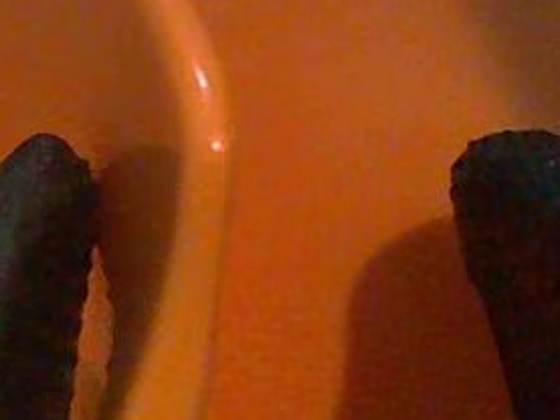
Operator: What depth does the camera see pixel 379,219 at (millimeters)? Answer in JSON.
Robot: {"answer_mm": 112}
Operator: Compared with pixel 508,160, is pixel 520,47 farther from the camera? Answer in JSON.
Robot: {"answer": true}
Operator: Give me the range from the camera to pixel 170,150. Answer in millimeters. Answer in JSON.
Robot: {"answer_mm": 86}
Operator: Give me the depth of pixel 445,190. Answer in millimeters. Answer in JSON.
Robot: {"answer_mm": 110}
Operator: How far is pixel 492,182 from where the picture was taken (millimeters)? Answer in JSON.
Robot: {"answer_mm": 93}
